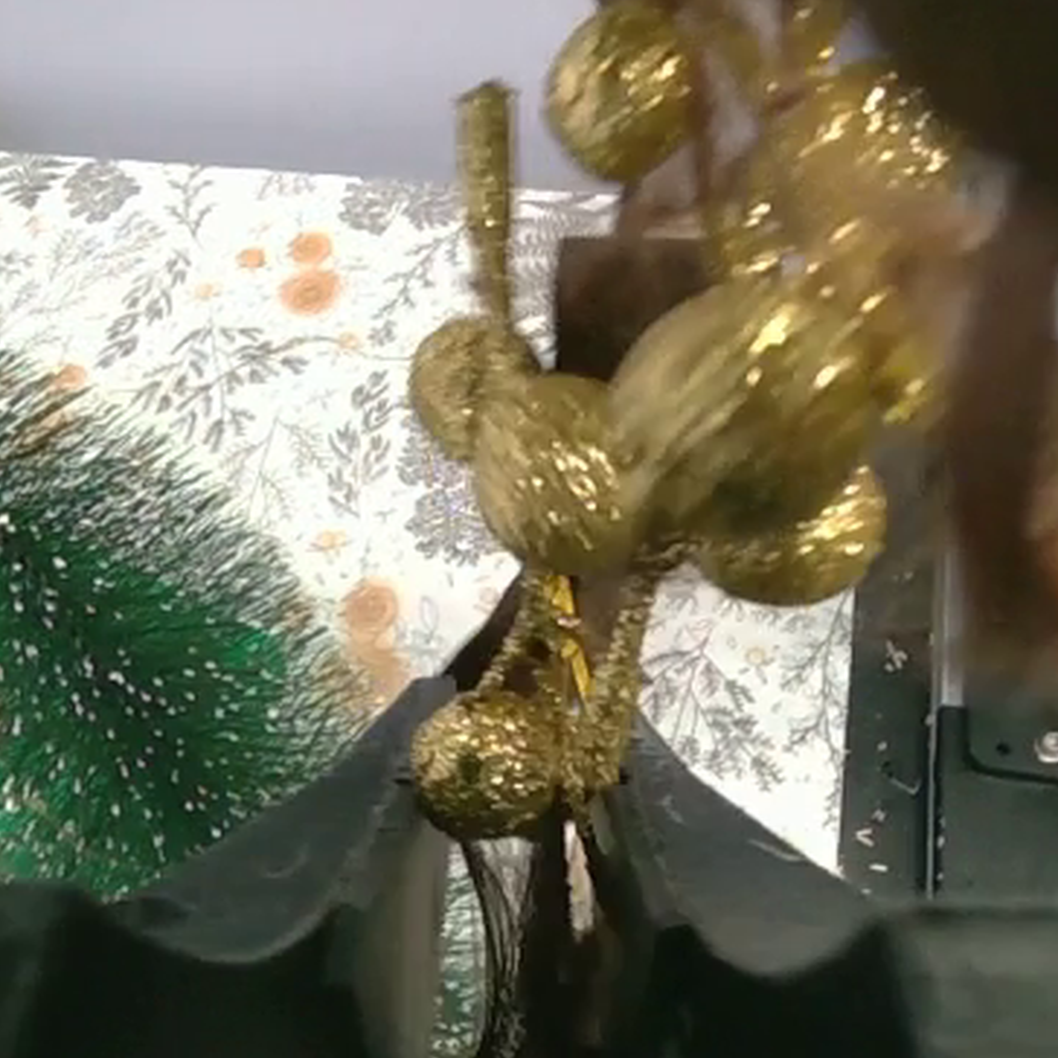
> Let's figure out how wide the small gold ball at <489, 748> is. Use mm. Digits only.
15
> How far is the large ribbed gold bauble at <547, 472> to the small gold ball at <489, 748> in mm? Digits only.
30
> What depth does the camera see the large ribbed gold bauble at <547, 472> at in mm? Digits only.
101
